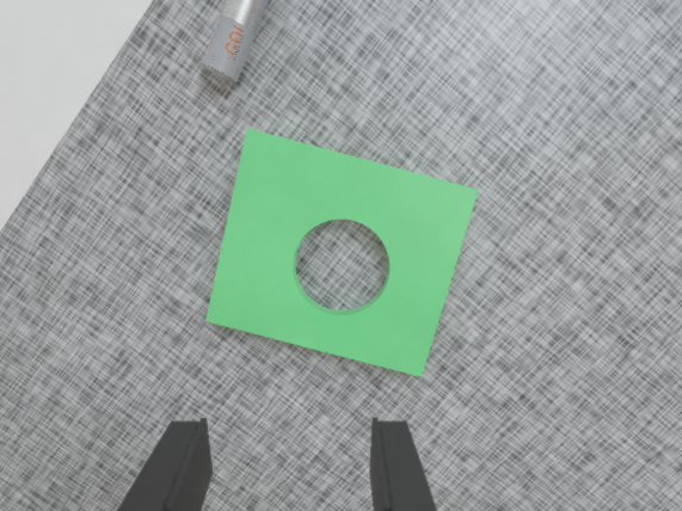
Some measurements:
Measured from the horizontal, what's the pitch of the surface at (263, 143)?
0°

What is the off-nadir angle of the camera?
6°

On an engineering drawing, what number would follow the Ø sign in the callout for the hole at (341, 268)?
0.052 m

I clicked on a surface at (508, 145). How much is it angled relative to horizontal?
0°

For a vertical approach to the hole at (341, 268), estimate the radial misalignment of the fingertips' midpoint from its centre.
0.029 m

